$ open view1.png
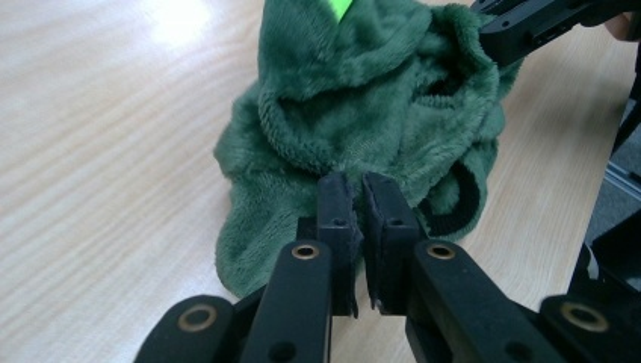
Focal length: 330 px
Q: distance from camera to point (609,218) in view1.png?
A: 99.2 cm
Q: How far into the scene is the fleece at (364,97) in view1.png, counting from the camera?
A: 12.3 cm
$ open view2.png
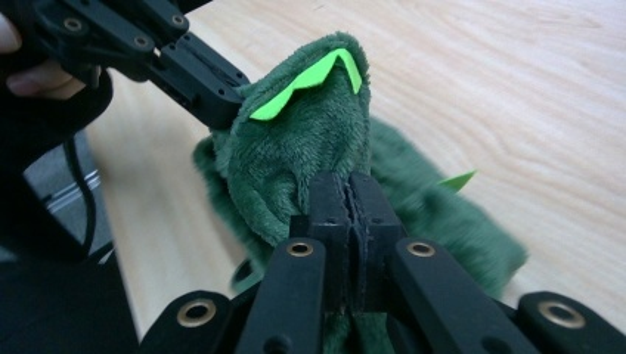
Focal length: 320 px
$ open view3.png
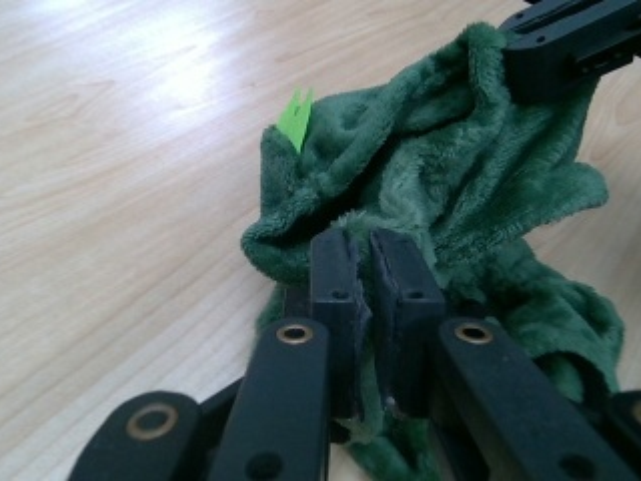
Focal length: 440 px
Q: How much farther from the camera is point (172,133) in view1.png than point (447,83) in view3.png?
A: 2.9 cm
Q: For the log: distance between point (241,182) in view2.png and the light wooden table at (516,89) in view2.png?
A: 22.0 cm
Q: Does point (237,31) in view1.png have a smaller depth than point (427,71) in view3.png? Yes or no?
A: No
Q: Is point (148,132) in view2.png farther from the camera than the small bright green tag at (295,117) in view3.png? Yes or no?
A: Yes
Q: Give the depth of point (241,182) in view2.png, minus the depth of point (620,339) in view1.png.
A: 9.5 cm
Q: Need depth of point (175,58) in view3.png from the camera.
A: 32.0 cm
